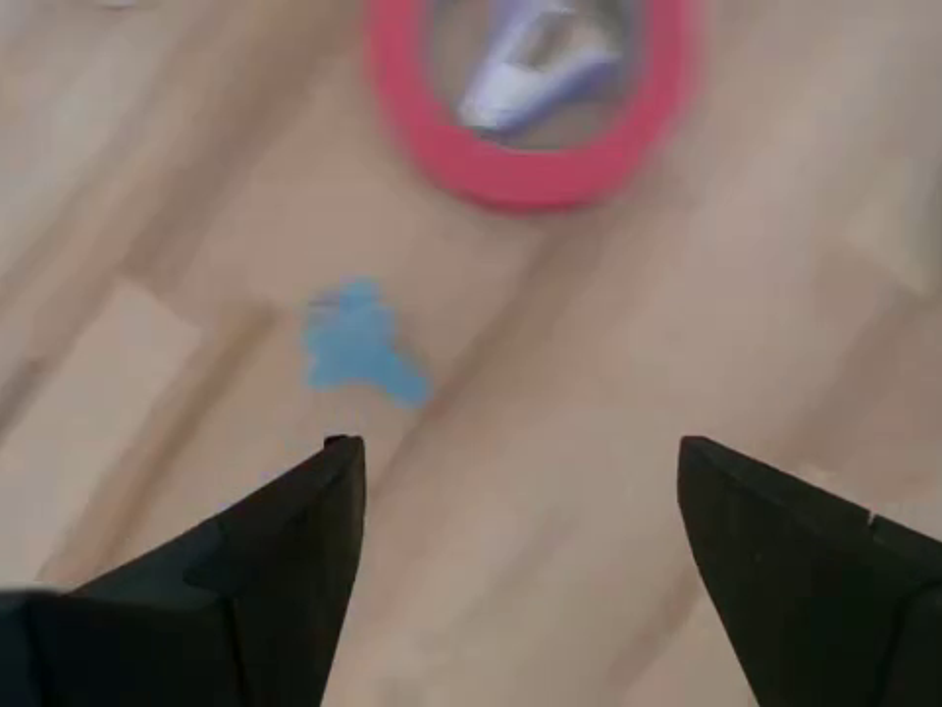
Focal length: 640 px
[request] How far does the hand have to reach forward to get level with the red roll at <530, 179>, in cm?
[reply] 14.2 centimeters
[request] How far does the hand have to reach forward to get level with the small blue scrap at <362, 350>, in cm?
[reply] 11.1 centimeters
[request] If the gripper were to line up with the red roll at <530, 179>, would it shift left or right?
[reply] Right
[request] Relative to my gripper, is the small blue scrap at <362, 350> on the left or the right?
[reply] Left
